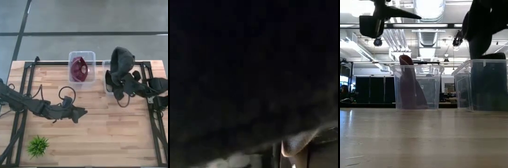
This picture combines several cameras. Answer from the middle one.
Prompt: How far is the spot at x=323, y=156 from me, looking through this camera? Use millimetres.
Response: The depth is 46 millimetres.

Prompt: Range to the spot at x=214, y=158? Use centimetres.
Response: Maybe 3.6 centimetres.

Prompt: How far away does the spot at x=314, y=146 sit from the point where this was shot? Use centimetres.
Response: The depth is 5.4 centimetres.

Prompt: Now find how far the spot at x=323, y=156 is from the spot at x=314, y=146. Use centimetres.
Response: Looks like 0.8 centimetres.

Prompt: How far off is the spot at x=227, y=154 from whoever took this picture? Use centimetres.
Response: It's about 3.5 centimetres away.

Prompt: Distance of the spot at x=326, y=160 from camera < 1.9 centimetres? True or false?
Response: false

